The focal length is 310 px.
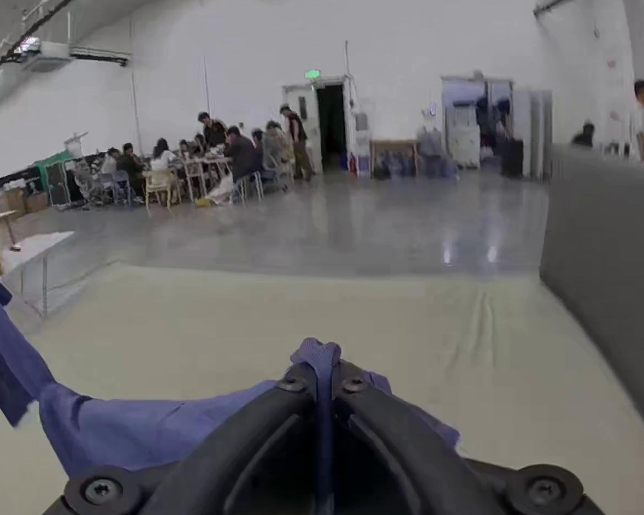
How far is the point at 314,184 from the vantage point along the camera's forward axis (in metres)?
5.90

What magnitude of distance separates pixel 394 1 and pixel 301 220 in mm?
5318

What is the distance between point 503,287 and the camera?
3.350ft

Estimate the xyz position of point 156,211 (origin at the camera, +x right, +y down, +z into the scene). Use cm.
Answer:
(-294.0, -78.0, 496.4)

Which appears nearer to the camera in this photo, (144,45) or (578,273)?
(578,273)

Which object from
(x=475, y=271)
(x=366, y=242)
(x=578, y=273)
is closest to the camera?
(x=578, y=273)

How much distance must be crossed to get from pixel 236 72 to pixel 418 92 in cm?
415.9

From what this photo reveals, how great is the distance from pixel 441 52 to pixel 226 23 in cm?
497.4

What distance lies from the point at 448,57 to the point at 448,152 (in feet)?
7.10

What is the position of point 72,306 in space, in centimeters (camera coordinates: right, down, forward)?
(-108.7, 23.8, 106.9)

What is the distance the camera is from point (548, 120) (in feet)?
14.95

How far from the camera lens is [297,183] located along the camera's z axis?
598.9 cm

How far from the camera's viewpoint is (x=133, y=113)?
697.3 cm

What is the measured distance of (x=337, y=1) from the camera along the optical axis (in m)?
5.13

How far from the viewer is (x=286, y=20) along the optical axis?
5490mm

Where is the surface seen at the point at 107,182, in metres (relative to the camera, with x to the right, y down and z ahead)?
(-4.457, -1.472, 5.301)

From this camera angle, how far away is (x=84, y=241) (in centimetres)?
378.5

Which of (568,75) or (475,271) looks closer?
(475,271)

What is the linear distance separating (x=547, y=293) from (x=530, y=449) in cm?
66.9

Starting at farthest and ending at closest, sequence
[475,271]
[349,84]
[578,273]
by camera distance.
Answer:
[349,84] > [475,271] > [578,273]

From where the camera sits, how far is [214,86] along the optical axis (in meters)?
6.39

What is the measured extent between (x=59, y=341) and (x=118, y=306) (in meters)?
0.29

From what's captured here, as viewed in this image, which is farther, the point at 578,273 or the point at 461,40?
the point at 461,40
